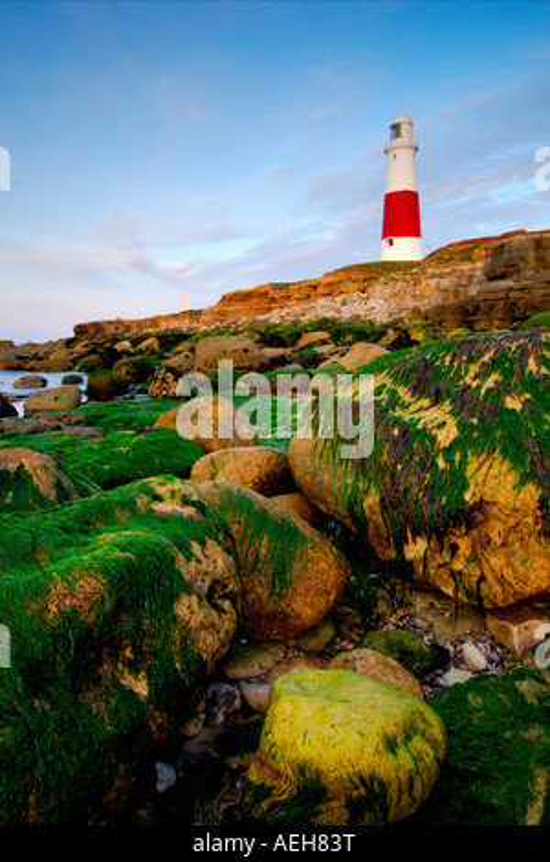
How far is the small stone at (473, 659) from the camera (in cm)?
303.0
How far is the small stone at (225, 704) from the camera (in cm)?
272.4
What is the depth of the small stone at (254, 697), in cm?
276.5
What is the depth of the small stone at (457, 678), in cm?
291.6
